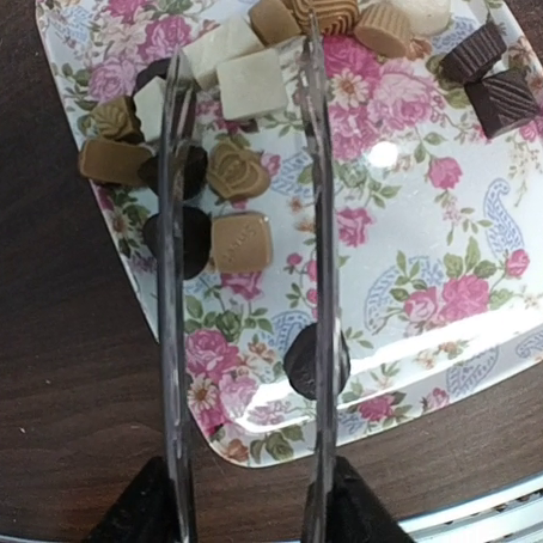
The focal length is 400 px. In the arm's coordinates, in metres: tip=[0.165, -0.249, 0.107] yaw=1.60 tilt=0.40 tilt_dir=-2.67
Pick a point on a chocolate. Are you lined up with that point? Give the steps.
Chocolate: pixel (502, 101)
Spot straight below the gripper: (282, 368)
Offset right in the picture ≈ 0.098 m
Offset up in the picture ≈ 0.120 m
Picture right, in the arm's axes = (cos(yaw), sin(yaw)) = (cos(1.60), sin(1.60)) = (-0.029, 1.000)
Picture up, in the arm's axes = (-sin(yaw), cos(yaw)) = (-1.000, -0.029)
Move = offset right × picture right + offset up × picture up = 0.098 × (-0.029, 1.000) + 0.120 × (-1.000, -0.029) = (-0.123, 0.095) m
Goal = tip + move = (0.165, -0.249) + (-0.123, 0.095) = (0.042, -0.154) m
Distance to move = √((-0.123)² + 0.095²) = 0.155 m
Lined up (within 0.02 m)? 0.155 ≥ 0.02, so no
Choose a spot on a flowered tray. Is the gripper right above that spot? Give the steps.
Flowered tray: pixel (476, 270)
Spot straight below the gripper: (282, 368)
Offset right in the picture ≈ 0.089 m
Offset up in the picture ≈ 0.047 m
Picture right, in the arm's axes = (cos(yaw), sin(yaw)) = (cos(1.60), sin(1.60)) = (-0.029, 1.000)
Picture up, in the arm's axes = (-sin(yaw), cos(yaw)) = (-1.000, -0.029)
Move = offset right × picture right + offset up × picture up = 0.089 × (-0.029, 1.000) + 0.047 × (-1.000, -0.029) = (-0.050, 0.088) m
Goal = tip + move = (0.165, -0.249) + (-0.050, 0.088) = (0.115, -0.161) m
Distance to move = √((-0.050)² + 0.088²) = 0.101 m
Lined up (within 0.02 m)? 0.101 ≥ 0.02, so no
